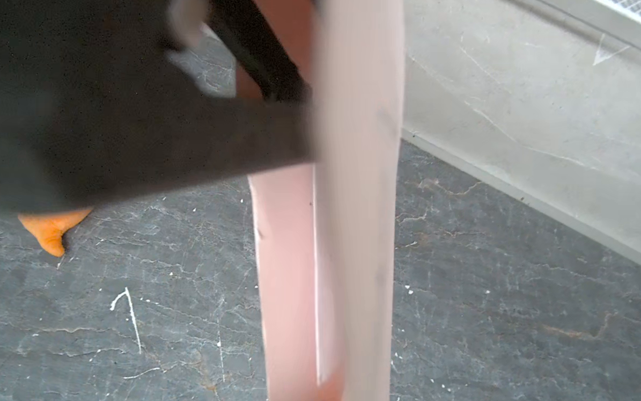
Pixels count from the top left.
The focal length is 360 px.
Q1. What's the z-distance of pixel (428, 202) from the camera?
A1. 504 millimetres

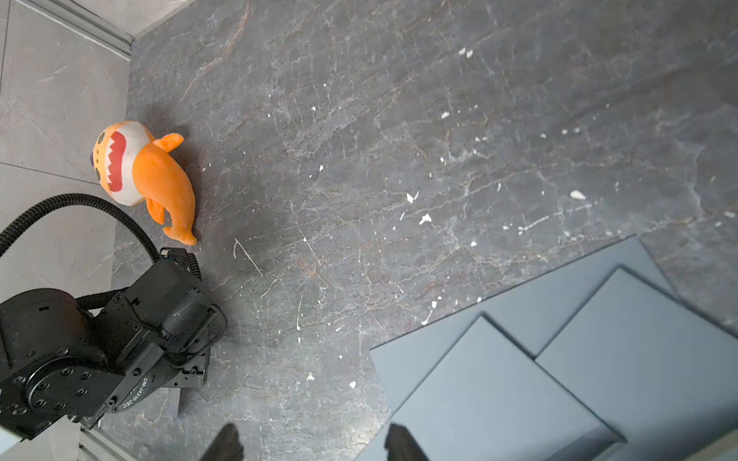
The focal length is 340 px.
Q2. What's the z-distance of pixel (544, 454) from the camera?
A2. 266 millimetres

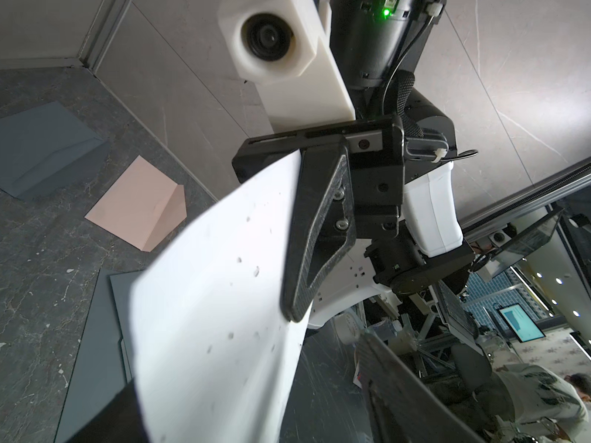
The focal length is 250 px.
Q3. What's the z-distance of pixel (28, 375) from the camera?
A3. 277 millimetres

